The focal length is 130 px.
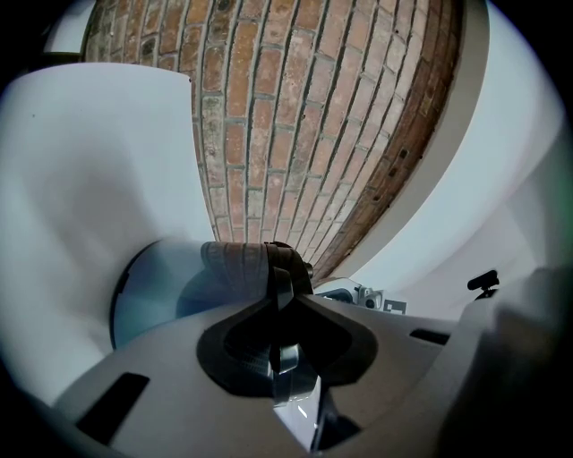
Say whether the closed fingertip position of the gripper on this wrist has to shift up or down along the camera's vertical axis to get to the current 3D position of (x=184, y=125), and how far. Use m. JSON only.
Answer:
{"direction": "up", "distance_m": 0.269}

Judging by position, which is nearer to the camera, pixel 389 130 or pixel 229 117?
pixel 229 117

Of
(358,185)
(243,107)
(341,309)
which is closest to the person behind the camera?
(341,309)

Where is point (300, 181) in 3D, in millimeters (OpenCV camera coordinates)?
(52, -144, 397)

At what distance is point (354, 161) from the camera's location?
361 millimetres

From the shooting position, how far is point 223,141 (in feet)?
0.946

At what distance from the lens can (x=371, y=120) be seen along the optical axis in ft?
0.889

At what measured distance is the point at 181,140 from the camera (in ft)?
0.683

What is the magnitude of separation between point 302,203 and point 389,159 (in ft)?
1.124

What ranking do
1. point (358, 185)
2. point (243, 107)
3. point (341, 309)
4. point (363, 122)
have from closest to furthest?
point (341, 309), point (243, 107), point (363, 122), point (358, 185)

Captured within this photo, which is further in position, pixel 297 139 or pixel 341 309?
pixel 297 139

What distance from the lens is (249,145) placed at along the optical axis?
0.306m

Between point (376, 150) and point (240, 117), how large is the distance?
0.396 meters

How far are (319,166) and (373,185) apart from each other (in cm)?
23.4

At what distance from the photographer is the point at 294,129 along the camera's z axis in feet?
0.948

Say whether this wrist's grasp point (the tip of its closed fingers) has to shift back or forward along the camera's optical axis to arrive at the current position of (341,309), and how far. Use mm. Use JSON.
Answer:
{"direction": "back", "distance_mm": 40}

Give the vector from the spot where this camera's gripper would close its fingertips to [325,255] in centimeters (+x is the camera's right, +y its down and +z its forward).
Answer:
(22.8, 9.8, 62.1)

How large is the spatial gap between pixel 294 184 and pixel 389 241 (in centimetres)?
43.0

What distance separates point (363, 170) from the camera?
384 millimetres

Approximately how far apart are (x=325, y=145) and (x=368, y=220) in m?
0.409

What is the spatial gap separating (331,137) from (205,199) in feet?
1.364

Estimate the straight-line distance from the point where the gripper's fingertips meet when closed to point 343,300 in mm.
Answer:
169

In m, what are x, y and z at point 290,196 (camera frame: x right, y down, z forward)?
(0.024, -0.105, 0.432)

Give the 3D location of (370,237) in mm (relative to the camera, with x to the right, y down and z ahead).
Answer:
(404, 42, 565)

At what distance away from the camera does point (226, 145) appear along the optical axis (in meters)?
0.296

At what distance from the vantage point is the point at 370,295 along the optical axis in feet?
0.657

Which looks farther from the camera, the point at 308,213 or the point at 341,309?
the point at 308,213
